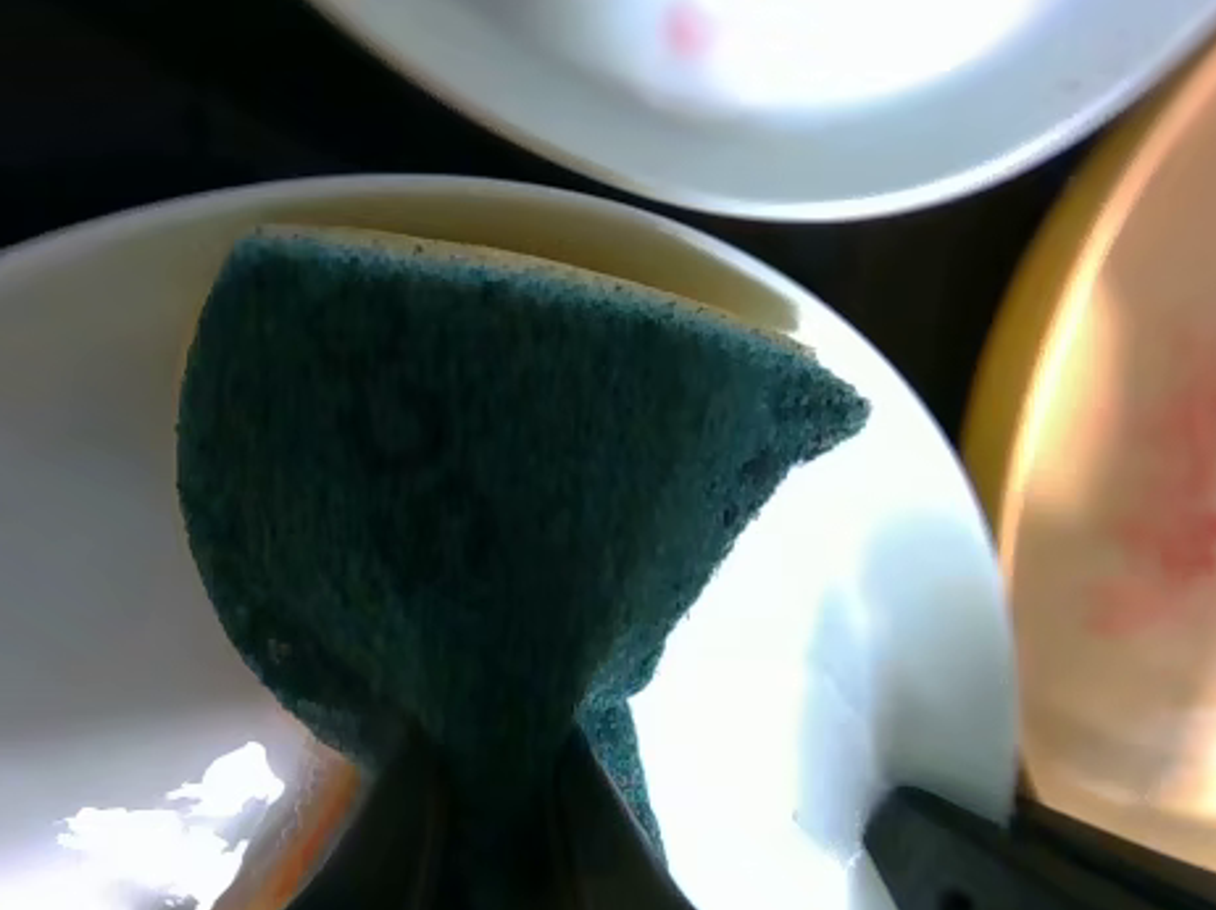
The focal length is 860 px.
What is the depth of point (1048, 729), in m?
0.151
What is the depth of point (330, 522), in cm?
9.4
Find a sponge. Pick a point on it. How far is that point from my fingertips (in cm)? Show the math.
Where the fingertips would meet: pixel (483, 764), depth ≈ 9.5 cm
Sponge: pixel (496, 435), depth ≈ 9.2 cm
Forward = object depth - fingertip depth = 9.2 - 9.5 = -0.3 cm
Right of the fingertips ≈ 0.1 cm
Down from the fingertips ≈ -3.7 cm
Straight-line distance = √(forward² + right² + down²) = √((-0.3)² + 0.1² + (-3.7)²) = 3.7 cm
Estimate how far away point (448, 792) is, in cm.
7.9
